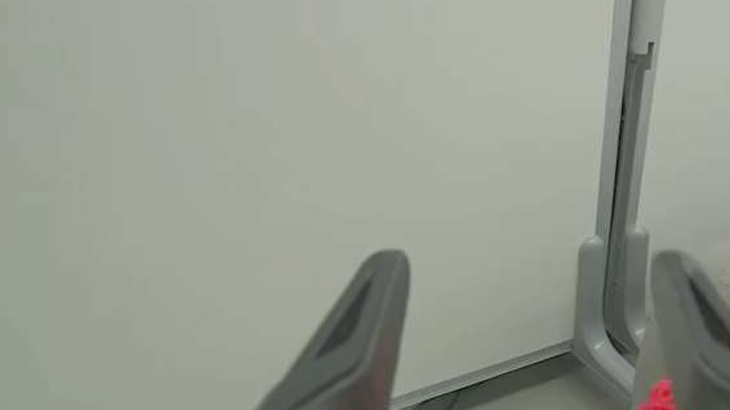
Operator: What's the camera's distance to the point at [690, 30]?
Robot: 73.8 centimeters
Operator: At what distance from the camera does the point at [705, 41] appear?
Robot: 74.9 centimeters
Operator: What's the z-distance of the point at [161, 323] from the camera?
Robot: 68.8 centimeters
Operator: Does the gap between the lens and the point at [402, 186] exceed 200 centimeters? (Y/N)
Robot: N
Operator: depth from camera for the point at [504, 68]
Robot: 69.2 centimeters
